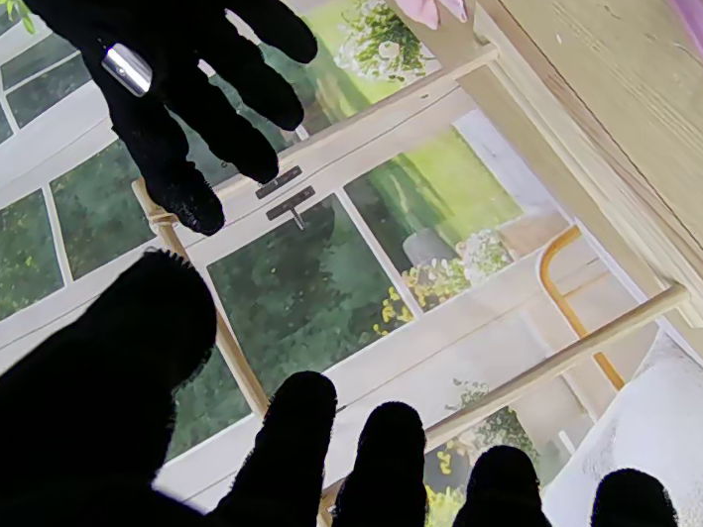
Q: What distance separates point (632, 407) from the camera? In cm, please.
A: 60.7 centimeters
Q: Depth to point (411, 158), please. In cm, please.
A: 76.2 centimeters
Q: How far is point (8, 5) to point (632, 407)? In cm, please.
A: 126.0 centimeters
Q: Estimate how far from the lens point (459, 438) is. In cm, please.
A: 61.4 centimeters
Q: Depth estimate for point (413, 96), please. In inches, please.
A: 20.0 inches
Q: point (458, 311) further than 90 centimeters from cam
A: no
